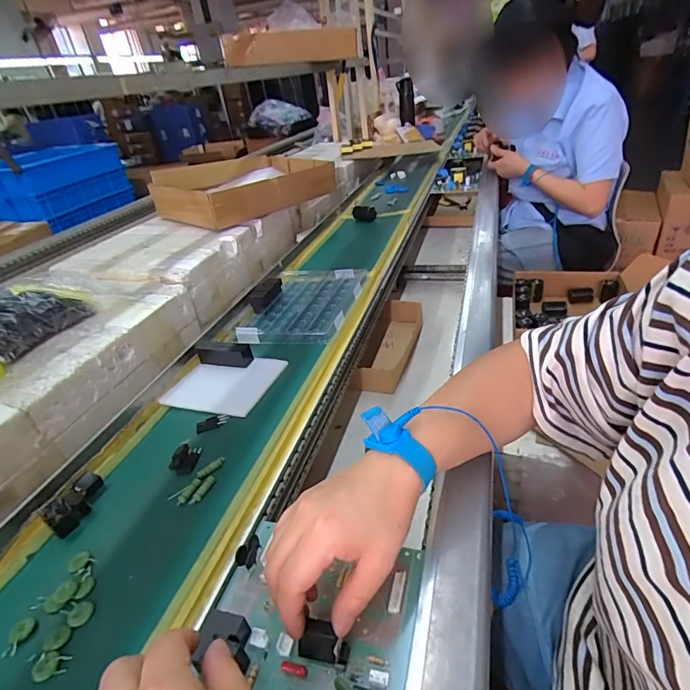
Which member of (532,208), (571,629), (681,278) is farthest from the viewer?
(532,208)

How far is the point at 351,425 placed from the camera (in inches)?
23.74

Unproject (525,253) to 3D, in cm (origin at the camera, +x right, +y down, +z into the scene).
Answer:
(51.4, -25.9, 120.8)

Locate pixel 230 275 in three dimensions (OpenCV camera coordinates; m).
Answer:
(-0.221, -0.134, 0.843)

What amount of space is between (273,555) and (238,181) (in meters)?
1.01

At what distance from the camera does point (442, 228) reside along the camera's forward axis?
1.25m

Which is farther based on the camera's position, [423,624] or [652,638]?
[423,624]

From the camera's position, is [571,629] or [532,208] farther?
[532,208]

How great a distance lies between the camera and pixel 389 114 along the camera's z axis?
1779 mm

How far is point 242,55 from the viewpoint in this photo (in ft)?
3.80

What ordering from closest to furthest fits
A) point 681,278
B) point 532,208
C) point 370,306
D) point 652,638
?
point 652,638 → point 681,278 → point 370,306 → point 532,208

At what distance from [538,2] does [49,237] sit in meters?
1.39

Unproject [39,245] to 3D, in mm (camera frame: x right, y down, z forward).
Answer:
(-794, -257, 1157)

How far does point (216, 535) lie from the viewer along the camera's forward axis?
350 millimetres

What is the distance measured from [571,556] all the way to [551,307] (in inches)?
26.78

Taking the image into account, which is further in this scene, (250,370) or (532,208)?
(532,208)

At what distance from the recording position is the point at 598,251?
1168mm

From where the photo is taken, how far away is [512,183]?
1.25 metres

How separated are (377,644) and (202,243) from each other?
28.74 inches

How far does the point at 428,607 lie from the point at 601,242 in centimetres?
119.7

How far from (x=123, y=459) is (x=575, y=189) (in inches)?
46.43

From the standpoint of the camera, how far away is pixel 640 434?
10.54 inches

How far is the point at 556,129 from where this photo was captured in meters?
1.11
